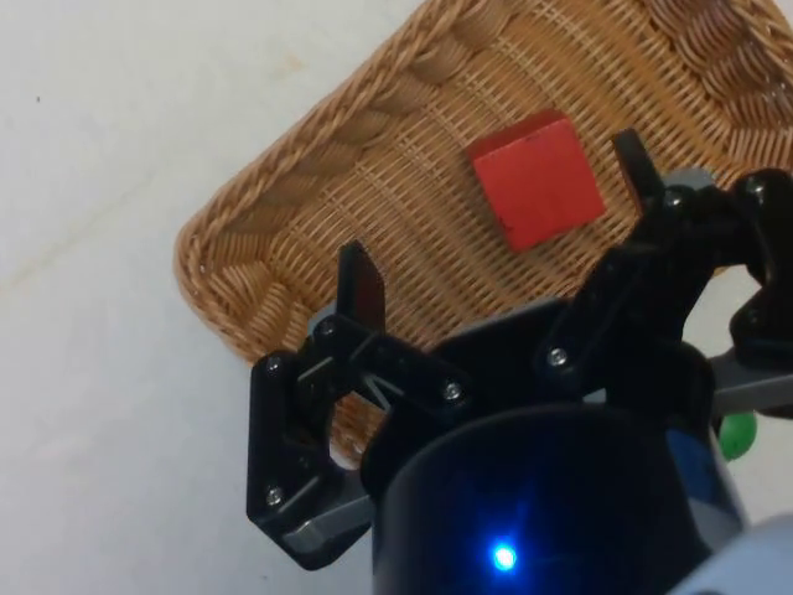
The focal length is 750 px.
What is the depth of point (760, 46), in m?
0.350
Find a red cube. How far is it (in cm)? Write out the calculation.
Position in the image: (535, 174)
Endpoints: (514, 125), (560, 233)
Apparent span = sqrt((560 - 514)^2 + (233 - 125)^2) = 117 px
Actual span: about 5.8 cm
Depth = focal length * actual span / apparent span = 750 * 5.8 / 117 = 37.2 cm
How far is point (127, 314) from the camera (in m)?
0.450
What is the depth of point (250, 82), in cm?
40.6
